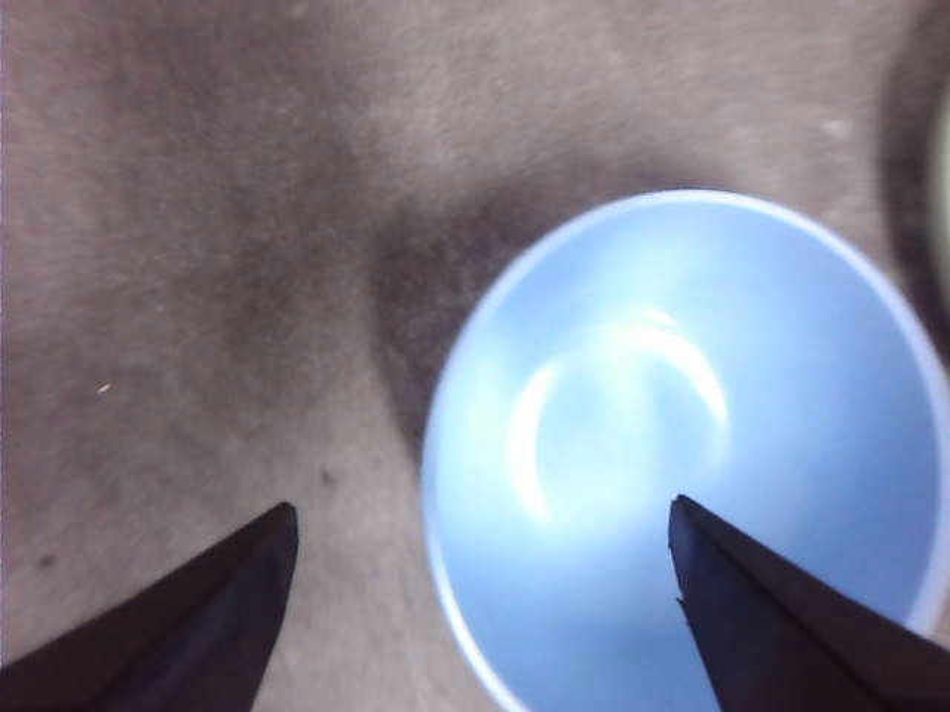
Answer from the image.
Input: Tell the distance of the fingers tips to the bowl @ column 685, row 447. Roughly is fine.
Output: 10cm
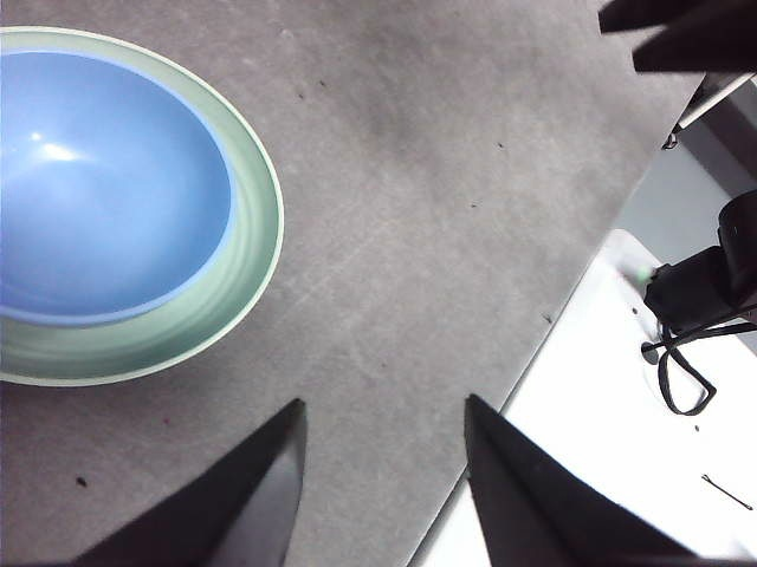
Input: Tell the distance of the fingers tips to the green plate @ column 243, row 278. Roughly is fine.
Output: 18cm
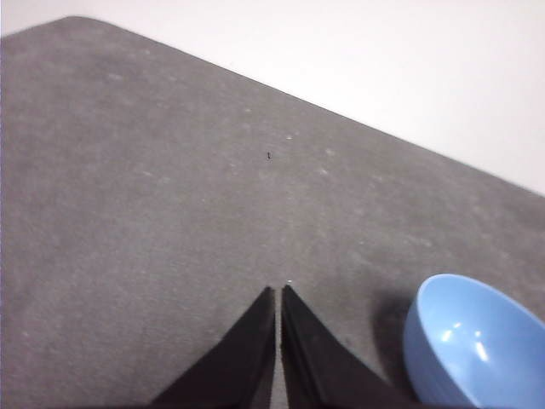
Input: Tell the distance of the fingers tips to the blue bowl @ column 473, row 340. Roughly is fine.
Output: 26cm
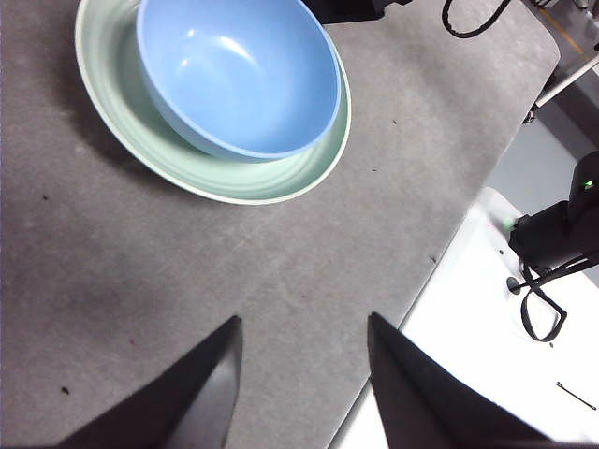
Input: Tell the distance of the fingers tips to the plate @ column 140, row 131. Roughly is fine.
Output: 25cm
